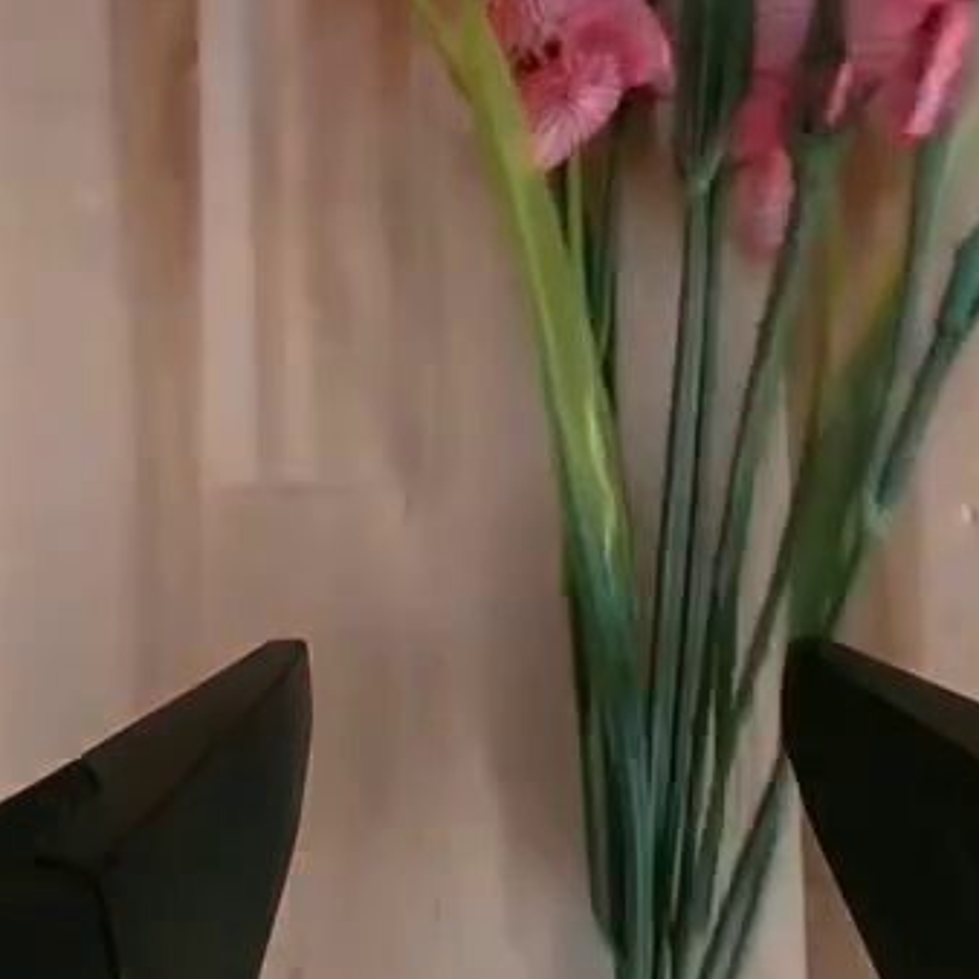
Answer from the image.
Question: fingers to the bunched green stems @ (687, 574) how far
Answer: 3 cm

